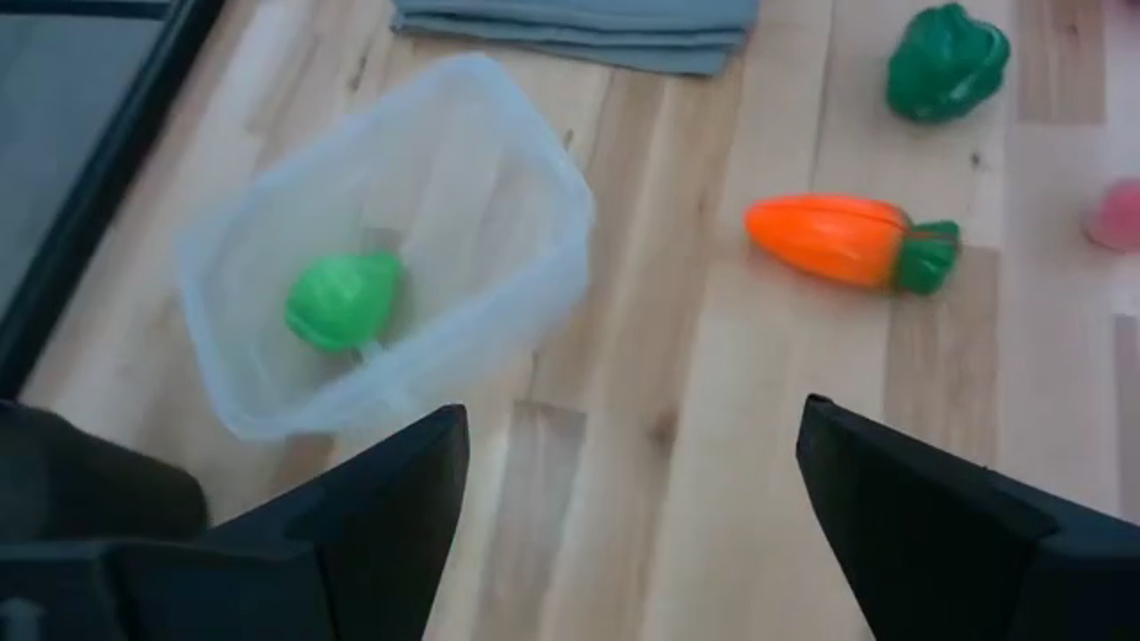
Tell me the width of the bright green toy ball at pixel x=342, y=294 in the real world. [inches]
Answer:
about 2 inches
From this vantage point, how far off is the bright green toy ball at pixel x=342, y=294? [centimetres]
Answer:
about 28 centimetres
